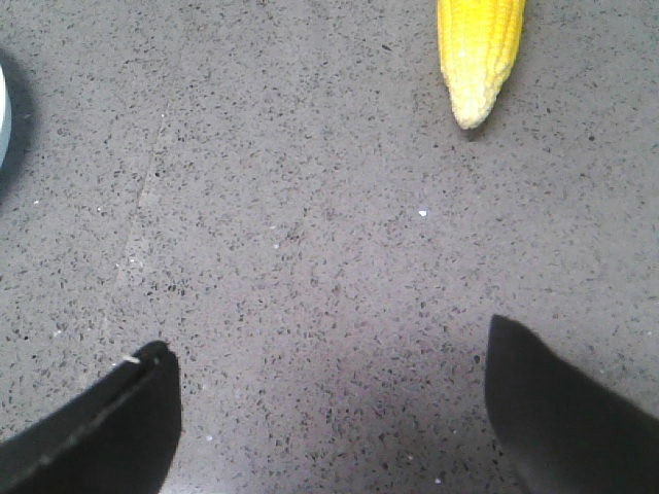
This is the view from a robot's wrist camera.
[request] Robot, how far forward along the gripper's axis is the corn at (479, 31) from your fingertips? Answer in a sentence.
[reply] Measured along the approach axis, the fingertips are short of the corn at (479, 31) by 185 millimeters.
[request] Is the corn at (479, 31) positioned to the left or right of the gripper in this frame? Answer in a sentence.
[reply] Relative to the end effector, the corn at (479, 31) falls on the right.
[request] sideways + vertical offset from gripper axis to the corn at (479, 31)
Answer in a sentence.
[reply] The sideways and vertical offset from the gripper's axis to the corn at (479, 31) is 74 millimeters to the right and 77 millimeters up.
